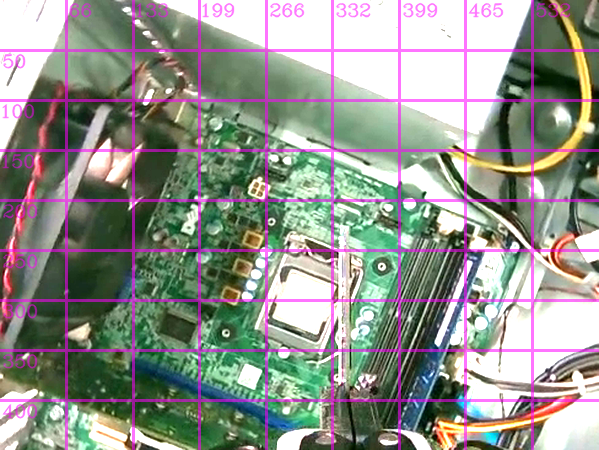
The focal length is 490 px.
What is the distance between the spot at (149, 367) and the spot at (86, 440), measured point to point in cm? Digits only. 6.2
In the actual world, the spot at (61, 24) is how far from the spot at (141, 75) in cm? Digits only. 8.7
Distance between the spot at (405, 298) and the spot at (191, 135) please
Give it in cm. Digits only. 16.7
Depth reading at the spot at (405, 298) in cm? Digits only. 30.0
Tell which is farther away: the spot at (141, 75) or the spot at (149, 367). spot at (149, 367)
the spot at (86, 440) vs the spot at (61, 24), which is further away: spot at (86, 440)
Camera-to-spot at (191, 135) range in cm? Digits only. 30.4
